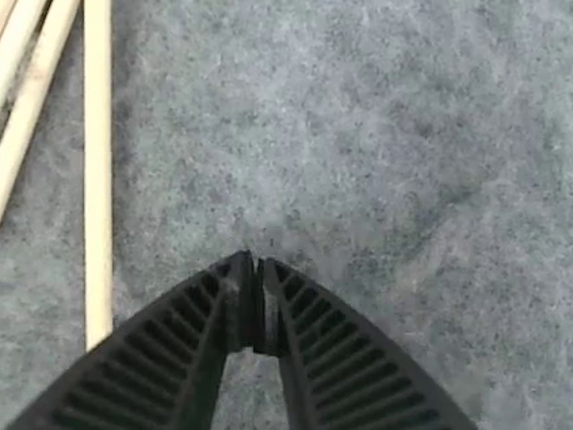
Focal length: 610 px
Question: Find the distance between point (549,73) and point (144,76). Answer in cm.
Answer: 11.9

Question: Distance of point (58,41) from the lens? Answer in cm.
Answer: 14.0

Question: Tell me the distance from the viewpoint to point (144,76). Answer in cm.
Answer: 15.1

